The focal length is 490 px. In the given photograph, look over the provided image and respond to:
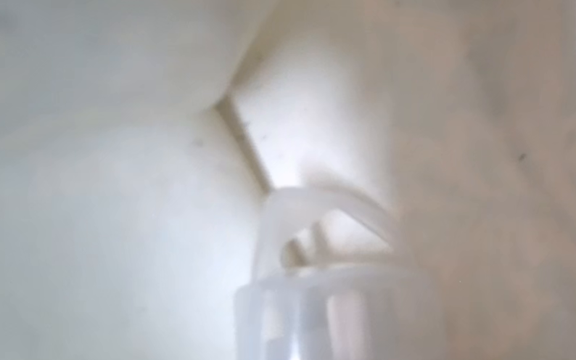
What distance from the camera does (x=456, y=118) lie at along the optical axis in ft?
0.298

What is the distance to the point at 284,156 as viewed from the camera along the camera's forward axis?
10.2 cm

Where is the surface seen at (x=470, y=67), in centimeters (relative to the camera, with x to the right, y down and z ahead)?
(3.5, -1.9, 9.1)

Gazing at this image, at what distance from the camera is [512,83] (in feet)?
0.288

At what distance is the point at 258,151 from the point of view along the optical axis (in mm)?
105

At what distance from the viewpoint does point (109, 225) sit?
9.9 cm

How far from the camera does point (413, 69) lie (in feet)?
0.309

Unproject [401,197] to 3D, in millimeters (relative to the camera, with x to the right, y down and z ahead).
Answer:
(22, 3, 93)

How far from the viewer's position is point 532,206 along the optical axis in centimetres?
8.5

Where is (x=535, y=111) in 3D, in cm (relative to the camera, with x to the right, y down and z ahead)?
(4.6, -1.2, 8.6)

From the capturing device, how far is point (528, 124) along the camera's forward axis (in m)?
0.086

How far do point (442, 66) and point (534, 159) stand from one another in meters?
0.024

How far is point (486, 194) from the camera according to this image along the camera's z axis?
3.47 inches
